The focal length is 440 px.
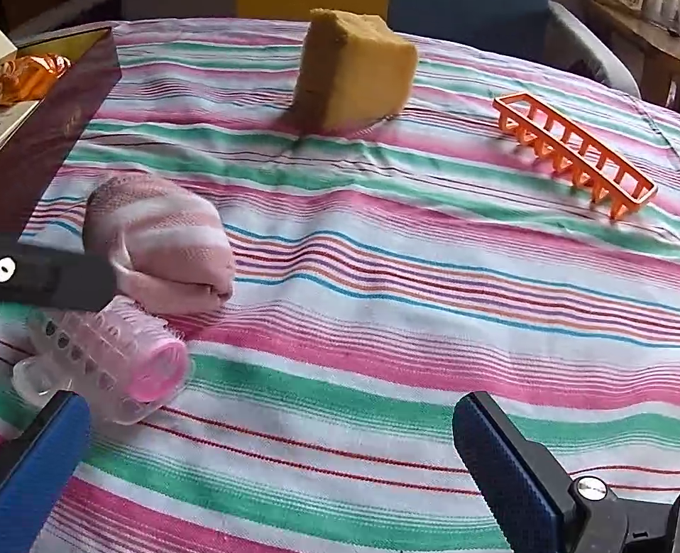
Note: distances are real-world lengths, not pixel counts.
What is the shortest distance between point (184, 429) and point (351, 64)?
9.34 inches

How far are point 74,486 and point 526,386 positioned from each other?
0.18 meters

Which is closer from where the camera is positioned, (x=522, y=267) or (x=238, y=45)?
(x=522, y=267)

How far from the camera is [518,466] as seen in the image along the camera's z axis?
8.1cm

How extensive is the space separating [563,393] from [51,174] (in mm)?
319

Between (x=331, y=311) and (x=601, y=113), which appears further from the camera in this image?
(x=601, y=113)

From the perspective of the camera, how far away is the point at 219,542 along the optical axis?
0.381ft

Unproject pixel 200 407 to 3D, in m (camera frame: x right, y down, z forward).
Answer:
(-0.050, 0.048, 0.150)

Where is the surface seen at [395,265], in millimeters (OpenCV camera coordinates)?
(26, -5, 208)

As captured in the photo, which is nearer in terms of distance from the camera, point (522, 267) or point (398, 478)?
point (398, 478)

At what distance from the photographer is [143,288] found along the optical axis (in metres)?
0.15

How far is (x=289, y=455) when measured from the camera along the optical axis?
14.1 cm

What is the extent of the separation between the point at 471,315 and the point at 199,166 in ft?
0.59

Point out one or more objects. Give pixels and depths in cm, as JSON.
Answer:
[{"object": "open dark box", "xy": [45, 121], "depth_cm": 22.1}, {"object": "round desk", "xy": [414, 334], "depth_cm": 18.0}]

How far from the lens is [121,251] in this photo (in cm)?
14.4

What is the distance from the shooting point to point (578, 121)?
1.140 feet

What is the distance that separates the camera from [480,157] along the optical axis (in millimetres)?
287

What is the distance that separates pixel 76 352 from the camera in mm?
128
